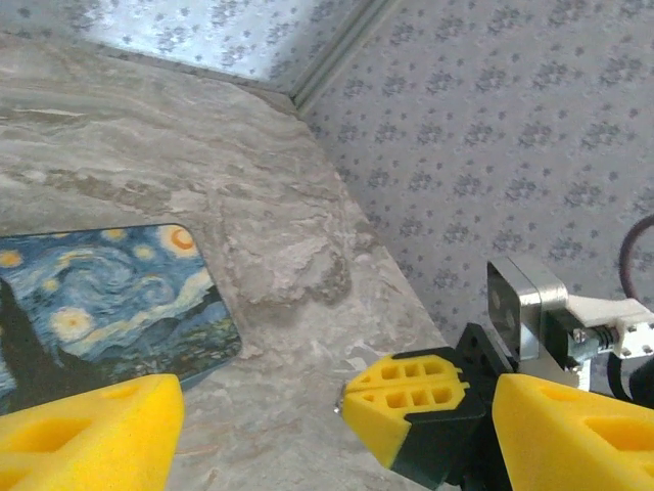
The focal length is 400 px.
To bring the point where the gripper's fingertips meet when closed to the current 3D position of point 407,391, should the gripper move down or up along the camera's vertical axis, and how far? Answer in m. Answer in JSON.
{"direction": "down", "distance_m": 0.041}

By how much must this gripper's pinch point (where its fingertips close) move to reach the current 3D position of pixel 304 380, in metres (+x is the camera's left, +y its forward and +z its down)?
(0.032, 0.350, 0.113)

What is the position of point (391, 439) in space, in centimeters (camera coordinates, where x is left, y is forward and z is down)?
(-3.0, 19.7, 9.5)

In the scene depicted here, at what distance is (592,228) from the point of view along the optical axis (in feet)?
1.954

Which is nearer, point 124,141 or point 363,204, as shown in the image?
point 124,141

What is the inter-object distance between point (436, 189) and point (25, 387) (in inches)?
25.49

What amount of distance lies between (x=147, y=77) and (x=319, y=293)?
0.379 m

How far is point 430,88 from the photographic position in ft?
2.307

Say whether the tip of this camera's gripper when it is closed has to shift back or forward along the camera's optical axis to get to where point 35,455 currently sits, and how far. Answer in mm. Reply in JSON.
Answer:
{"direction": "back", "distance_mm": 34}

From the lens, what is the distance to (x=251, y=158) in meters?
0.606

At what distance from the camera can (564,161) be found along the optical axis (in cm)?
60.3

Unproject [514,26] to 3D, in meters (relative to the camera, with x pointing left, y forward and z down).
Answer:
(-0.281, 0.612, -0.339)

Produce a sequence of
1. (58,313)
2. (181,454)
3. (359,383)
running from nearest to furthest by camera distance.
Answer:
1. (359,383)
2. (58,313)
3. (181,454)

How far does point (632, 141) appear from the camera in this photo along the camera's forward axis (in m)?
0.551

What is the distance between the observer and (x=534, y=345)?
0.617 ft

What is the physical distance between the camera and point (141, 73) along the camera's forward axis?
0.544 m

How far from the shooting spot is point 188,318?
0.306 metres

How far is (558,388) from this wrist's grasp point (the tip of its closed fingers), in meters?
0.047

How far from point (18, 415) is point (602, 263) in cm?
69.9

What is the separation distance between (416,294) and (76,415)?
0.740 metres

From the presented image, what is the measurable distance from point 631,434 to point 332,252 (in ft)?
1.785

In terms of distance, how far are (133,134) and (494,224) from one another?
559 millimetres

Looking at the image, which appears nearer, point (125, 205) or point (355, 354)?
point (125, 205)

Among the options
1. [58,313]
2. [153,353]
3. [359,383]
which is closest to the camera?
[359,383]

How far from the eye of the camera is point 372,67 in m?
0.760

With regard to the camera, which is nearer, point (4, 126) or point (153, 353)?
point (153, 353)

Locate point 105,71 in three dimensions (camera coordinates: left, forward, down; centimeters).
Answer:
(28.6, 50.1, -22.1)
